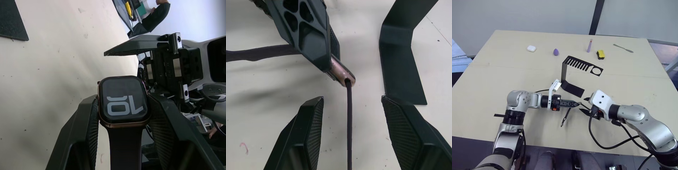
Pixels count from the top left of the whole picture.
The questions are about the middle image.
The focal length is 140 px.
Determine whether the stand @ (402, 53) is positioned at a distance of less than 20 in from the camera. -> Yes.
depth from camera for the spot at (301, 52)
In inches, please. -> Looks like 2.9 in.
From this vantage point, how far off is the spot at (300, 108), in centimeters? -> Depth: 7.6 cm.
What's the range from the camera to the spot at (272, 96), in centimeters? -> 15.1 cm.
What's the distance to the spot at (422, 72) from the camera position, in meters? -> About 0.211 m.
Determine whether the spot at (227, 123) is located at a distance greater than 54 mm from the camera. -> Yes.
